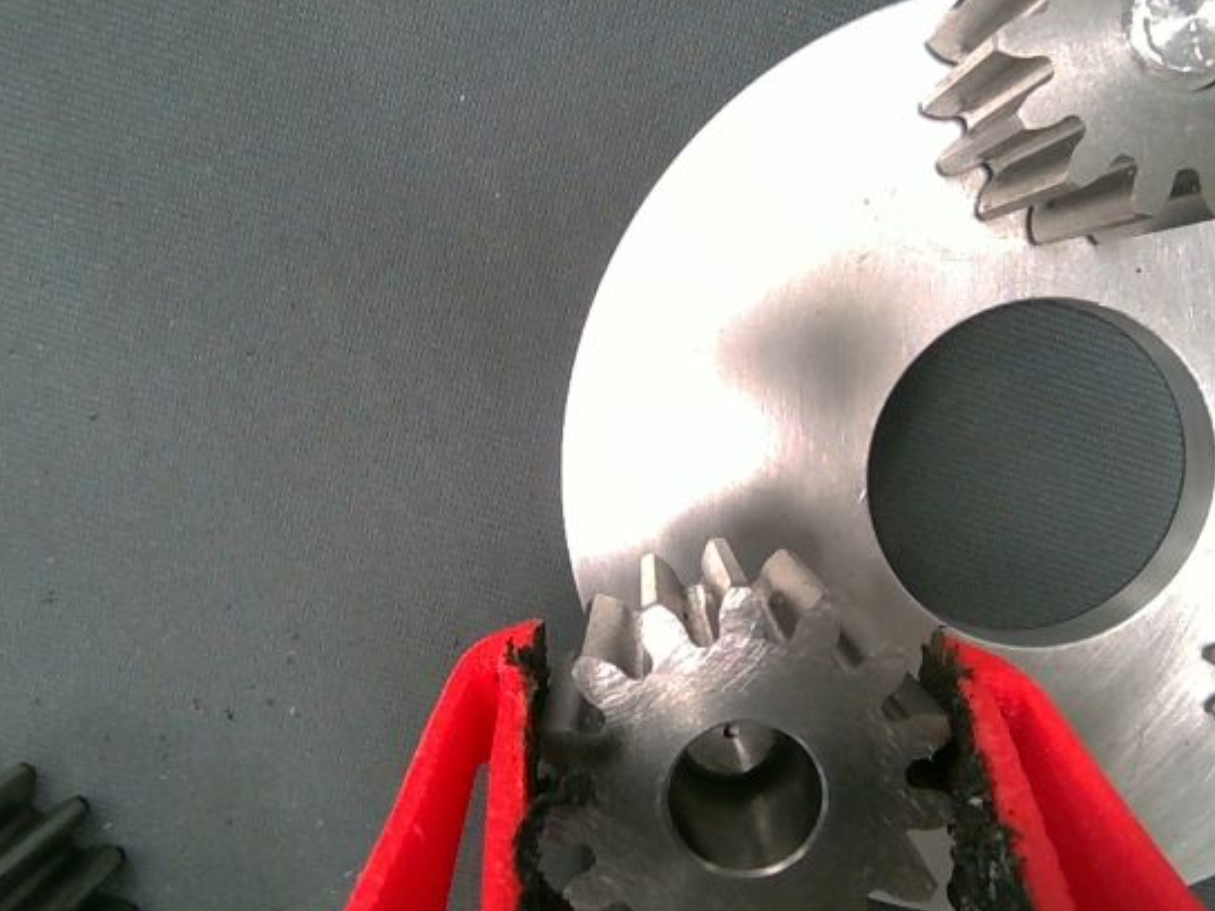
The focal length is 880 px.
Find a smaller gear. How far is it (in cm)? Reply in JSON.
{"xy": [735, 778], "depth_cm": 8.9}
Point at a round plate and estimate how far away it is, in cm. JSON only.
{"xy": [726, 389], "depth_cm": 12.2}
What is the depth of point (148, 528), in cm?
13.0
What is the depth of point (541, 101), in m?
0.124
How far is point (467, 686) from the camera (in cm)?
8.1
